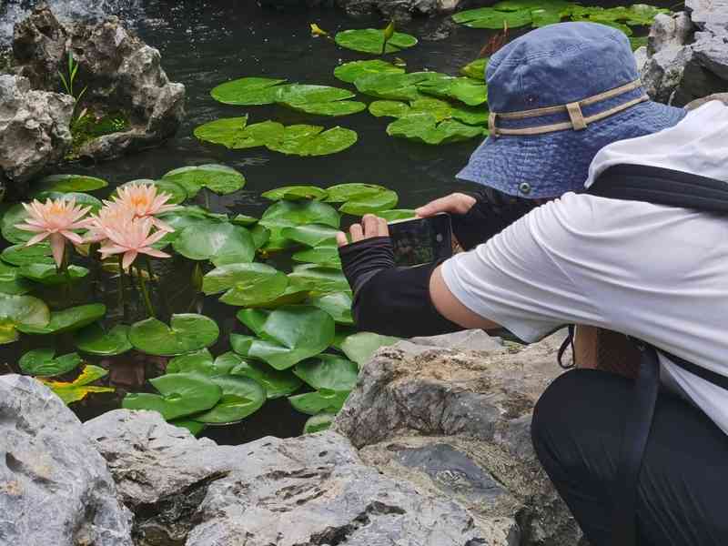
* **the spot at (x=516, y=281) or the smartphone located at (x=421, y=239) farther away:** smartphone located at (x=421, y=239)
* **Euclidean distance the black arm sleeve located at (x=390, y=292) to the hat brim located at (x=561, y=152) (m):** 0.3
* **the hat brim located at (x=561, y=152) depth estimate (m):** 2.0
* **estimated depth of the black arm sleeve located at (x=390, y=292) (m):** 2.1
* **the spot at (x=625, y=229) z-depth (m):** 1.9
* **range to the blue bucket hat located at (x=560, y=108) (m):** 2.0
